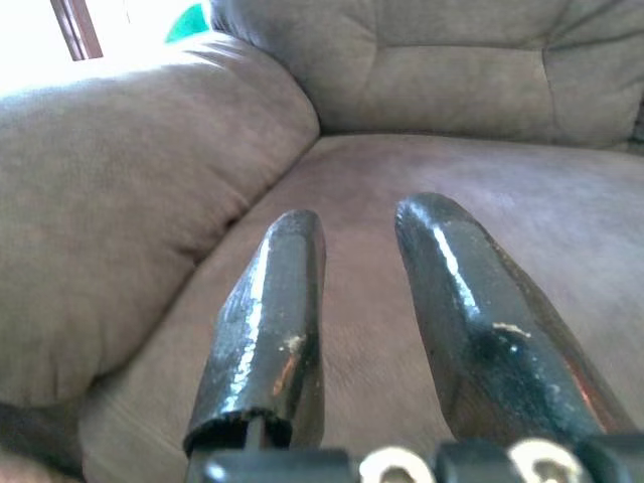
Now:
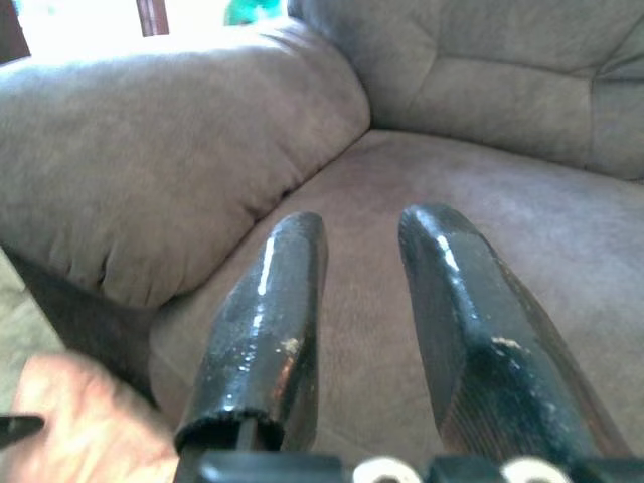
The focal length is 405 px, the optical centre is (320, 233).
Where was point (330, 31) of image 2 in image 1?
[260, 39]
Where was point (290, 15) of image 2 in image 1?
[215, 28]
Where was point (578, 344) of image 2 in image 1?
[600, 351]
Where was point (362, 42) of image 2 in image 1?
[296, 45]
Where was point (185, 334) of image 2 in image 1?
[119, 422]
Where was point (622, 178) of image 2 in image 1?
[593, 147]
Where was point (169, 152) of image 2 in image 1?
[62, 198]
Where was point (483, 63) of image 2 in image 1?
[428, 48]
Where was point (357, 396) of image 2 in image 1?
hidden
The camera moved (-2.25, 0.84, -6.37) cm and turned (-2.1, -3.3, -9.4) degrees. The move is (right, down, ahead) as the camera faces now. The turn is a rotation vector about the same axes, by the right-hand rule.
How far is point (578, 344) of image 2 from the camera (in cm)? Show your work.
Same point in image 1: (600, 351)
Lens distortion: small
With the camera's turn undone = (600, 351) rotated by (2.1, 3.3, 9.4) degrees = (609, 387)
Shift in y = 387 - 344 = 43 px
Pixels from centre = 387 - 233 = 154 px
Depth = (focal length * move down - pixels from centre * move ahead) / shift = (405 * 0.84 - 154 * (-6.37)) / 43 = (340.2 - (-980.98)) / 43 = 1321.18 / 43 = 30.7 cm
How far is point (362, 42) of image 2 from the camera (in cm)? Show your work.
Same point in image 1: (296, 45)
Lens distortion: small
With the camera's turn undone = (296, 45) rotated by (2.1, 3.3, 9.4) degrees = (352, 27)
Shift in y = 27 - 42 = -15 px
Pixels from centre = 27 - 233 = -206 px
Depth = (focal length * move down - pixels from centre * move ahead) / shift = (405 * 0.84 - (-206) * (-6.37)) / (-15) = (340.2 - 1312.22) / (-15) = -972.02 / (-15) = 64.8 cm
